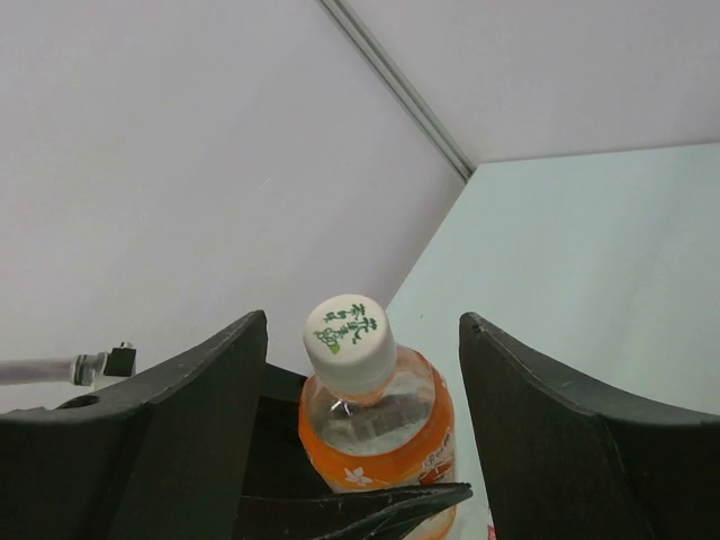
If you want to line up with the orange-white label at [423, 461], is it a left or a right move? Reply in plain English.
The orange-white label at [423, 461]? right.
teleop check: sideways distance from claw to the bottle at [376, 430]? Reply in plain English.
That's 6mm right.
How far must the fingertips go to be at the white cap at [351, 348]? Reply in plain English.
The white cap at [351, 348] is 10mm away.
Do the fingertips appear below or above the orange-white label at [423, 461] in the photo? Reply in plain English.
The fingertips appear above the orange-white label at [423, 461] in the photo.
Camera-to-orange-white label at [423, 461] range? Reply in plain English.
Looks like 191mm.
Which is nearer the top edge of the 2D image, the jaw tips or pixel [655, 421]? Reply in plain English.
The jaw tips are closer to the top edge than pixel [655, 421].
